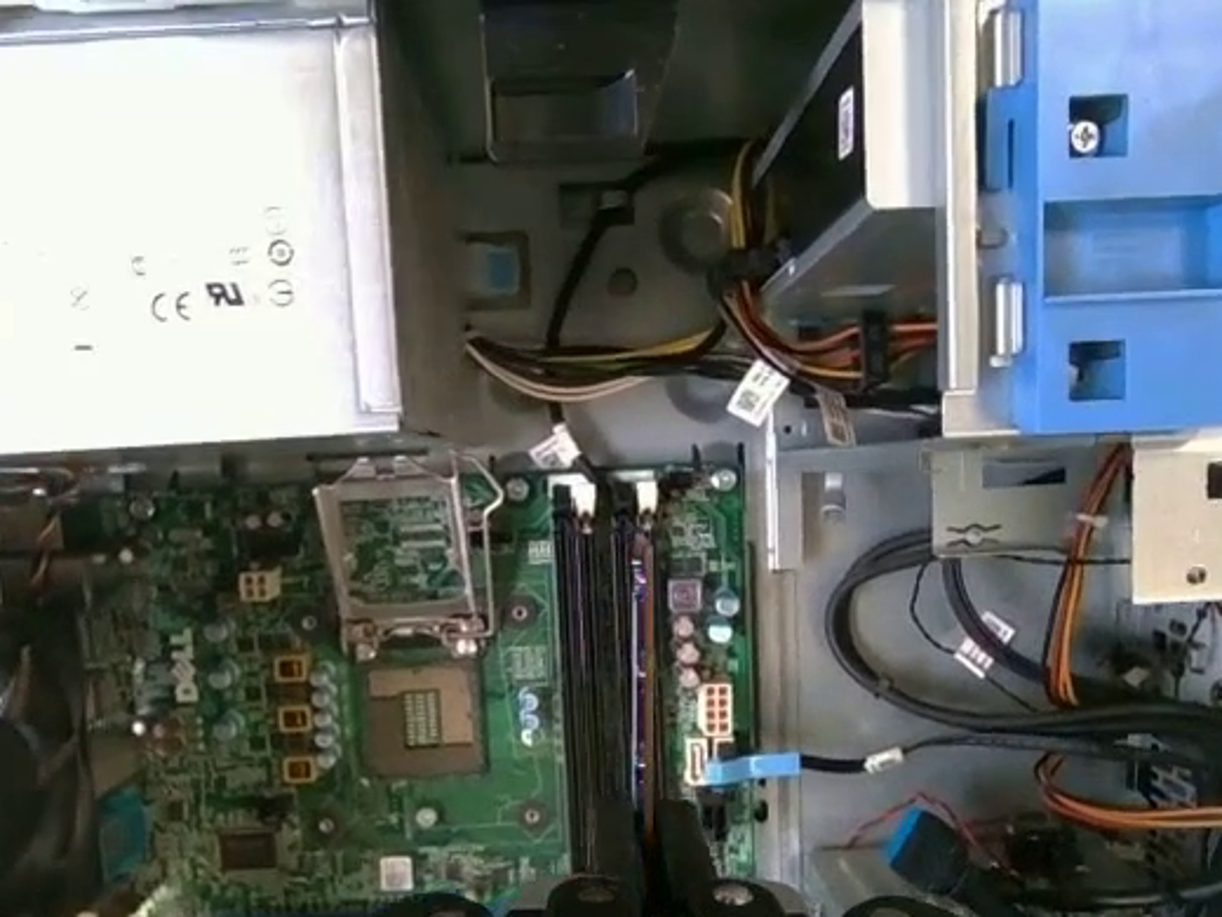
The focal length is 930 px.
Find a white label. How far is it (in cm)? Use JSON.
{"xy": [762, 386], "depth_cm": 29.7}
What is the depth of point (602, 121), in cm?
17.9
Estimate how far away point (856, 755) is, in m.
0.35
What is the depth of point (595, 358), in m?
0.32
